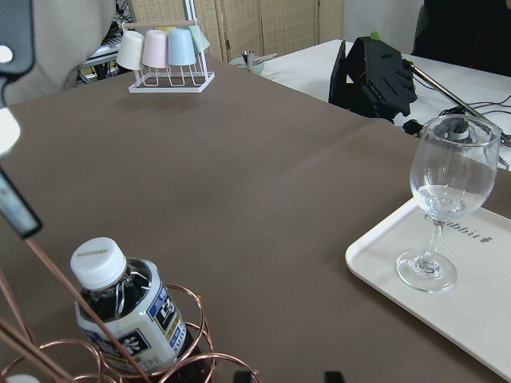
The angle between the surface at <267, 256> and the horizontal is 0 deg.
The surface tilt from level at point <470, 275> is 1 deg.
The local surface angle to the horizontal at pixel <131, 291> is 47 deg.
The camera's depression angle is 36 deg.
